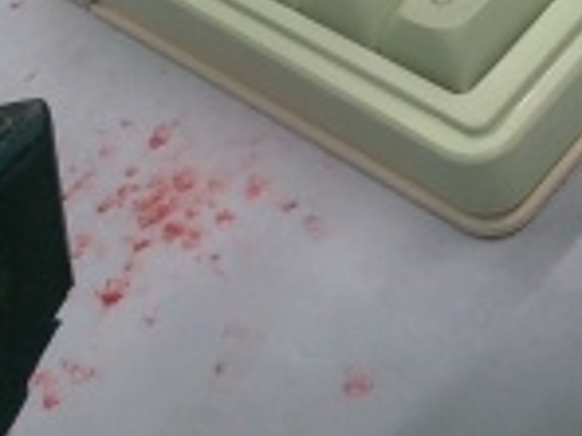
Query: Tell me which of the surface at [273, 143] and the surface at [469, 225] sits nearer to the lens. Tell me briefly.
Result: The surface at [469, 225], by the look of it.
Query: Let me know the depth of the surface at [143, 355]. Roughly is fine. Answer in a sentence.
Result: It's about 6 inches away.
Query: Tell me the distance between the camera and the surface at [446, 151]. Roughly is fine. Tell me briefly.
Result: Maybe 5 inches.
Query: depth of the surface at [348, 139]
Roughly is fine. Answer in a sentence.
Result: The surface at [348, 139] sits about 6 inches away.
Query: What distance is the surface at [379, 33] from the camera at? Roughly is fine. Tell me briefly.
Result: Roughly 5 inches.
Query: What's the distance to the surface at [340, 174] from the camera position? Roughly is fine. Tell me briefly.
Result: Close to 6 inches.
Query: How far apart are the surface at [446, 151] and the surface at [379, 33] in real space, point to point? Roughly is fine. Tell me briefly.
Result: Somewhere around 1 inch.
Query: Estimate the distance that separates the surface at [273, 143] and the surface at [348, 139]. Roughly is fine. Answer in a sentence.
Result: They're about 1 inch apart.
